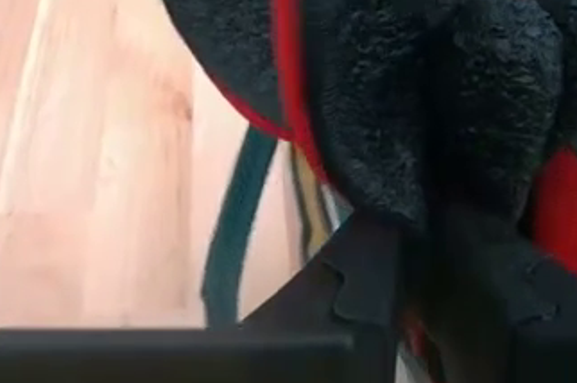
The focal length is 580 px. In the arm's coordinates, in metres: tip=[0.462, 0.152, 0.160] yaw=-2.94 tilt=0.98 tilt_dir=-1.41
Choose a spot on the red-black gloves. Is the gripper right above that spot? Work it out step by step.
Red-black gloves: at (506, 52)
Going straight down, the gripper lands at: (415, 205)
Gap right in the image ≈ 0.009 m
Gap up in the image ≈ 0.011 m
Image right, in the arm's axes = (cos(yaw), sin(yaw)) = (cos(-2.94), sin(-2.94)) = (-0.980, -0.200)
Image up, in the arm's axes = (-sin(yaw), cos(yaw)) = (0.200, -0.980)
Move = gap right × image right + gap up × image up = 0.009 × (-0.980, -0.200) + 0.011 × (0.200, -0.980) = (-0.007, -0.013) m
Target = tip + move = (0.462, 0.152) + (-0.007, -0.013) = (0.455, 0.139) m
Distance to move = √((-0.007)² + (-0.013)²) = 0.015 m
Lined up (within 0.02 m)? 0.015 < 0.02, so yes
